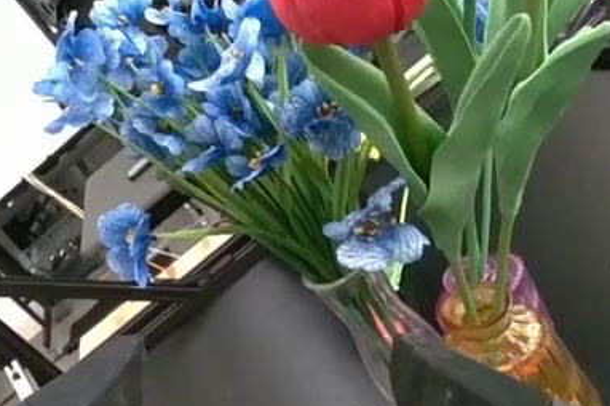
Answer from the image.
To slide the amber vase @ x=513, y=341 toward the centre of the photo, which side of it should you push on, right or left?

Right

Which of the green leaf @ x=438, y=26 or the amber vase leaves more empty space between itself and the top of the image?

The amber vase

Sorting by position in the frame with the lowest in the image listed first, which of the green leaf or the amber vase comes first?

The amber vase

